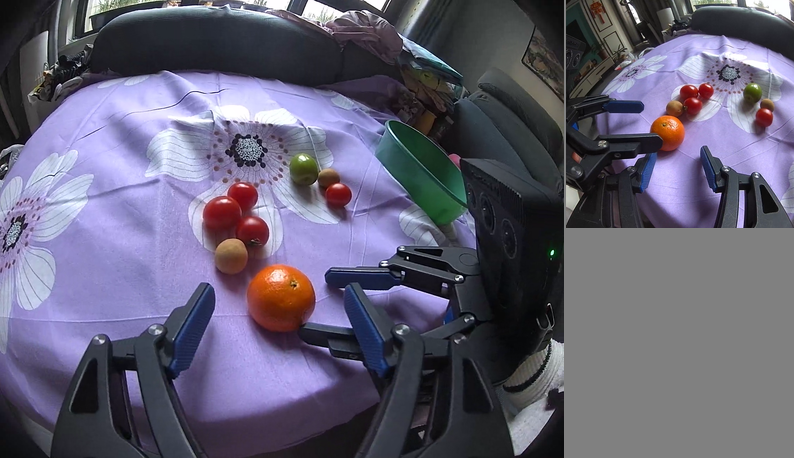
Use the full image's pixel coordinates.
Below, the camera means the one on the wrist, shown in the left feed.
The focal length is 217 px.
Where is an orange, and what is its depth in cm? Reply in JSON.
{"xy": [281, 298], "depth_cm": 12.0}
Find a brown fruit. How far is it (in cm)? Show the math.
Location: (231, 255)
Endpoints: (231, 238), (231, 275)
Size in pixels = 275 - 238 = 37 px
Physical size ≈ 2.6 cm
Distance from the camera = focal length · physical size / size in pixels = 217 · 2.6 / 37 = 15.2 cm
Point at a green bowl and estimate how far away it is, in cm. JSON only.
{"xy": [420, 176], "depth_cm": 22.3}
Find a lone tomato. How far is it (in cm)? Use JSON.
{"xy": [339, 195], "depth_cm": 22.6}
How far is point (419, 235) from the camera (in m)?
0.215
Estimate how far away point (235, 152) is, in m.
0.222
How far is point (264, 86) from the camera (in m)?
0.400
